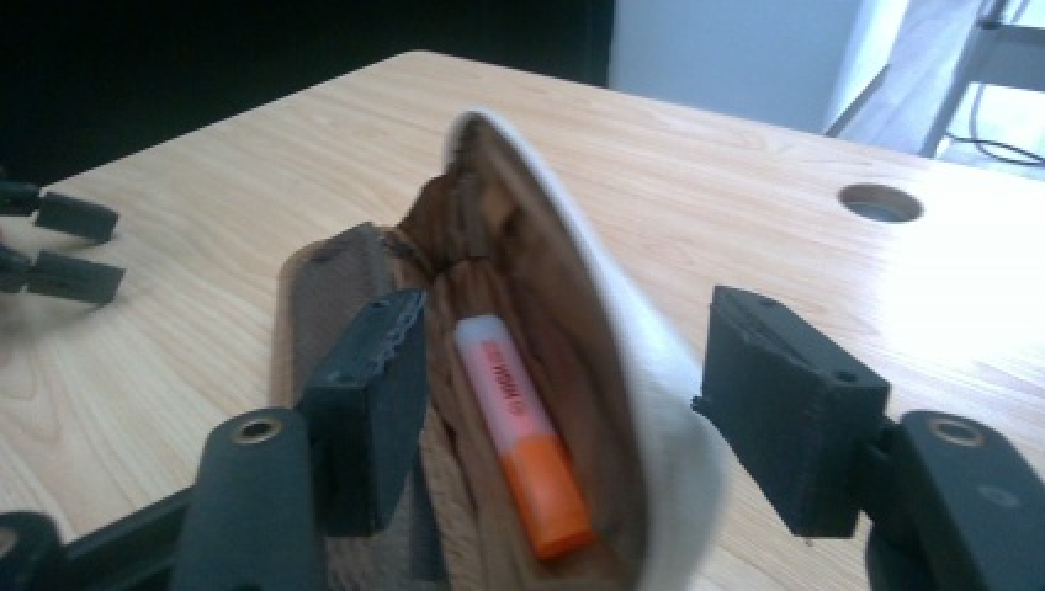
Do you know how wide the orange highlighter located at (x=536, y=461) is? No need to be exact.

2 centimetres.

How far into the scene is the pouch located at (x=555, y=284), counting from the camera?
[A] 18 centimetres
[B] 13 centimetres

[A]

